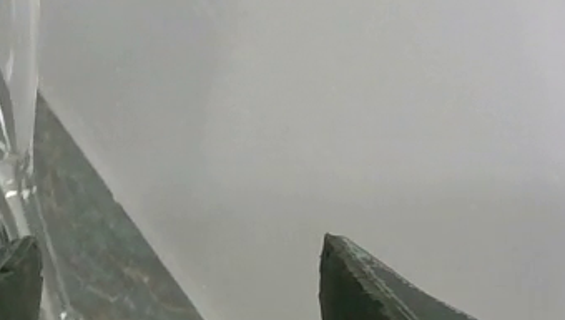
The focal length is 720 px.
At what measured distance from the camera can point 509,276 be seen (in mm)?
716

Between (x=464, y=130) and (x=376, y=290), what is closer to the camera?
(x=376, y=290)

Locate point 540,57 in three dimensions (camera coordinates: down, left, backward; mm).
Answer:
(-91, -225, -670)

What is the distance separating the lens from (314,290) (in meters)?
0.790

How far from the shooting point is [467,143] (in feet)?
2.318

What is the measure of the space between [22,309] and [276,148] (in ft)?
2.141

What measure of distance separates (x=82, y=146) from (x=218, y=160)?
7.20 inches

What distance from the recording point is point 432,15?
694 millimetres

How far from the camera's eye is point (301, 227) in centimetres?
78.1

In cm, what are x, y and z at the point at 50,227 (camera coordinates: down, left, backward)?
(7.2, 24.3, -72.7)

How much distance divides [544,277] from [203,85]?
15.41 inches

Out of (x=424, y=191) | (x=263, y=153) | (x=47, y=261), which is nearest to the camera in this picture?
(x=47, y=261)

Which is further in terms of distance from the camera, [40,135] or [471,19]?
[40,135]

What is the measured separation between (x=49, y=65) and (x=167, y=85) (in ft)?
0.548

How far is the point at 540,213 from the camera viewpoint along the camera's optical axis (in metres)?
0.695

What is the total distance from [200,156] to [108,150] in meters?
0.123

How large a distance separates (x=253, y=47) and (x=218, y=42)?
4.1 centimetres

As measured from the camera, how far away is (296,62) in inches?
29.47

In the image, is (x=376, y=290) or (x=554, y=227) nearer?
(x=376, y=290)

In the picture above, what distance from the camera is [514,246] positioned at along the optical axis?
0.709m

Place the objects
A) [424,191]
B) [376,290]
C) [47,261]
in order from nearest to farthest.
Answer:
1. [376,290]
2. [47,261]
3. [424,191]

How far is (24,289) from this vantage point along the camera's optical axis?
0.126 meters

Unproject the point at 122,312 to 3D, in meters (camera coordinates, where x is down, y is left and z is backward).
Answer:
(0.159, 0.168, -0.730)
